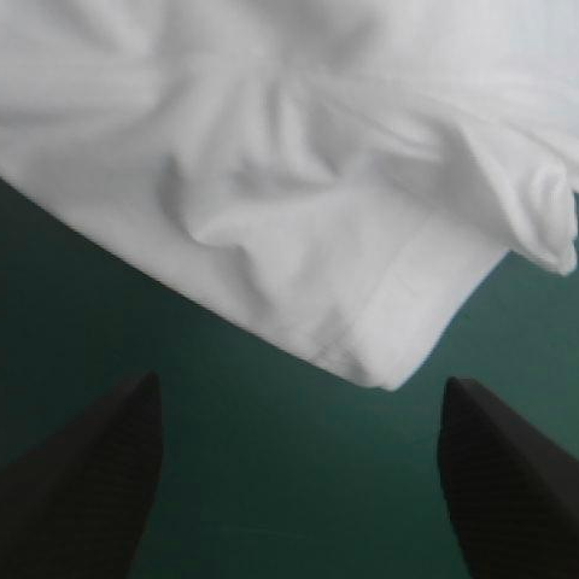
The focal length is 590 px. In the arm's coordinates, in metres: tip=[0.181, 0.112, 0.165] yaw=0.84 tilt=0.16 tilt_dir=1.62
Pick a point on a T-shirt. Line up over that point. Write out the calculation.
T-shirt: at (386, 168)
Spot straight below the gripper: (273, 304)
Offset right in the image ≈ 0.036 m
Offset up in the image ≈ 0.044 m
Image right, in the arm's axes = (cos(yaw), sin(yaw)) = (cos(0.84), sin(0.84)) = (0.667, 0.745)
Image up, in the arm's axes = (-sin(yaw), cos(yaw)) = (-0.745, 0.667)
Move = offset right × image right + offset up × image up = 0.036 × (0.667, 0.745) + 0.044 × (-0.745, 0.667) = (-0.009, 0.056) m
New position = tip + move = (0.181, 0.112) + (-0.009, 0.056) = (0.172, 0.168) m
Length of the move = √((-0.009)² + 0.056²) = 0.057 m
Lined up to begin with (within 0.02 m)? 0.057 ≥ 0.02, so no
